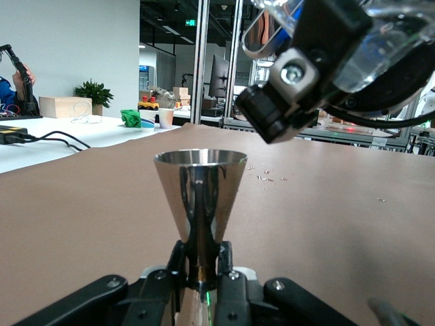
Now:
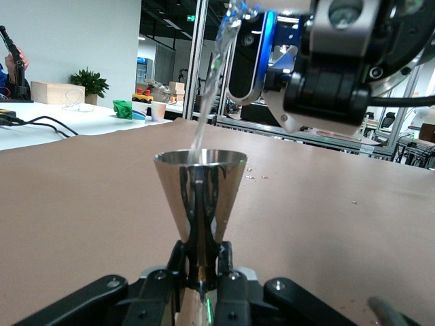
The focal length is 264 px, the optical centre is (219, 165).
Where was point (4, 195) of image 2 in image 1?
[25, 216]
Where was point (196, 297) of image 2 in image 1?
moved
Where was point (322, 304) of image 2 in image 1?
on the gripper
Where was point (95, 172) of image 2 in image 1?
[112, 186]
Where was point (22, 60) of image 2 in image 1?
[29, 76]
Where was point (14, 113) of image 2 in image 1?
[26, 129]
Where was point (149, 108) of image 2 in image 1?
[157, 115]
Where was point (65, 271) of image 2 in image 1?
hidden
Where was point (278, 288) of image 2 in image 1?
on the gripper
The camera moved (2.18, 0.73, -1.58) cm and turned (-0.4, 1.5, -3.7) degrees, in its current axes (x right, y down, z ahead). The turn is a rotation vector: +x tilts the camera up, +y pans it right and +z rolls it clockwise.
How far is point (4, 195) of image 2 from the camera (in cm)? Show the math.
Match in image 1: (25, 216)
Lens distortion: small
Corrected for the turn = (25, 216) rotated by (0.4, -1.5, 3.7) degrees = (11, 202)
Shift in x = 11 - 4 = 7 px, too small to triangulate
Estimated depth ≈ 34.1 cm
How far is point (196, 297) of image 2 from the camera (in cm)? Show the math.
Match in image 1: it moved, so can't triangulate
Estimated depth ≈ 14.0 cm
